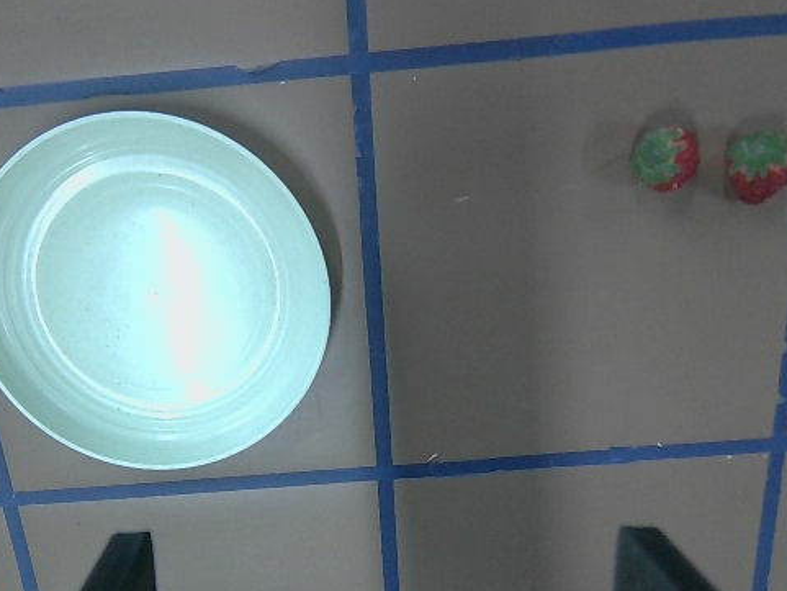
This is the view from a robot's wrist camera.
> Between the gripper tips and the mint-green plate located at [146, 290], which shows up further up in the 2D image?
the mint-green plate located at [146, 290]
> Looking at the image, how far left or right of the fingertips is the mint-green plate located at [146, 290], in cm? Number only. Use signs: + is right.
-12.0
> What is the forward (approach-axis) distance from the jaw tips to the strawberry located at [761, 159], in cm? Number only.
24.7
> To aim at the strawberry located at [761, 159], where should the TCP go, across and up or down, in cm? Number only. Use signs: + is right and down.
19.8, -8.9
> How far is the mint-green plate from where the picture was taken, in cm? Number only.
42.7
